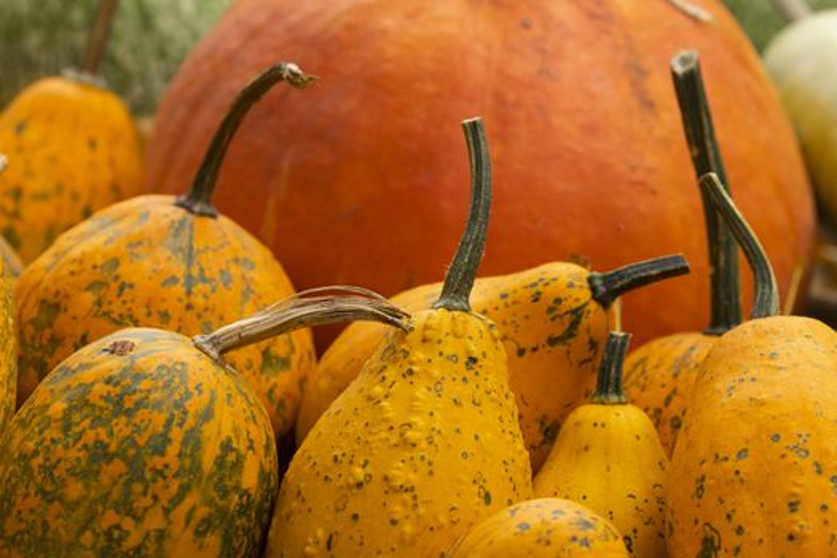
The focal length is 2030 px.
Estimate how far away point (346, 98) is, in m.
0.895
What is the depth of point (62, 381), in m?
0.634
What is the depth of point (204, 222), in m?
0.769
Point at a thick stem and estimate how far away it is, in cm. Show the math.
Location: (713, 220)
Edge pixels: (684, 51), (729, 329)
Size in pixels = sqrt((729 - 684)**2 + (329 - 51)**2) = 282 px
True size ~ 10.7 cm
Distance = focal length * true size / size in pixels = 2030 * 10.7 / 282 = 77.0 cm
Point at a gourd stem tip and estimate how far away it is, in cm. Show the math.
Location: (472, 225)
Edge pixels: (458, 310), (482, 120)
Size in pixels = sqrt((482 - 458)**2 + (310 - 120)**2) = 192 px
True size ~ 6.3 cm
Distance = focal length * true size / size in pixels = 2030 * 6.3 / 192 = 66.6 cm
